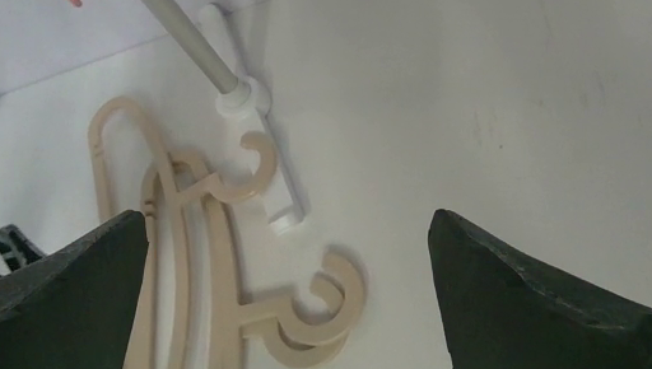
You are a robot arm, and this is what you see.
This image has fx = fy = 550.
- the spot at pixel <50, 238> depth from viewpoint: 0.650 metres.
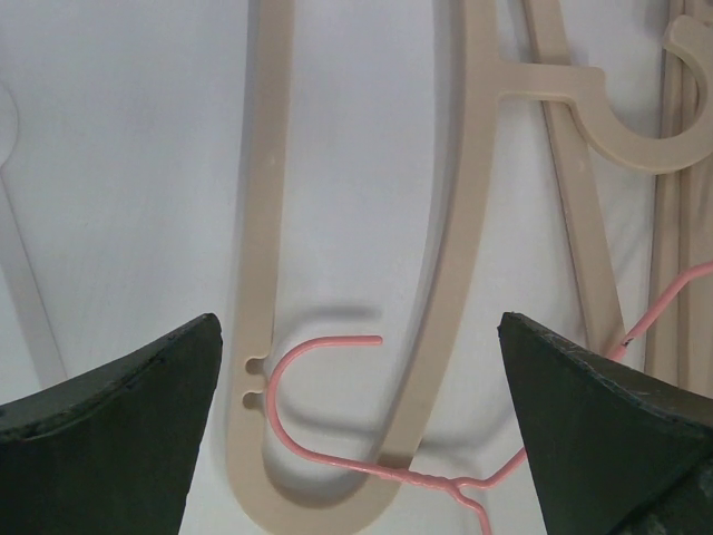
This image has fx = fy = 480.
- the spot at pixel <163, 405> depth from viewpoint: 0.108 metres.
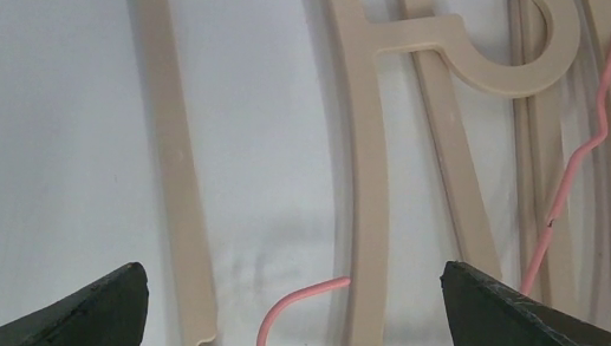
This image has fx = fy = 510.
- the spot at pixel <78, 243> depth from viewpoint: 0.237 metres.
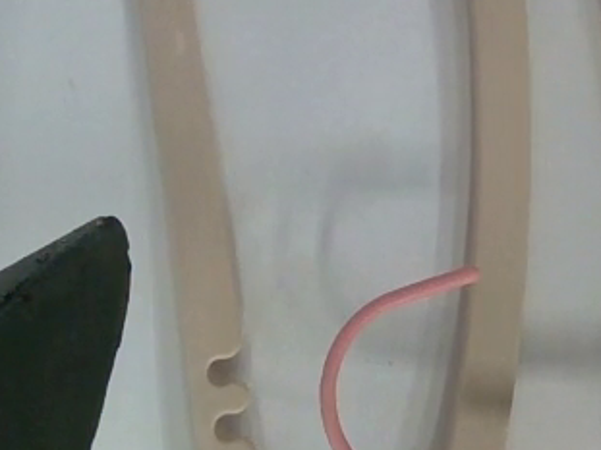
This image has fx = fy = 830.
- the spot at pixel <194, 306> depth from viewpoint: 0.242 metres.
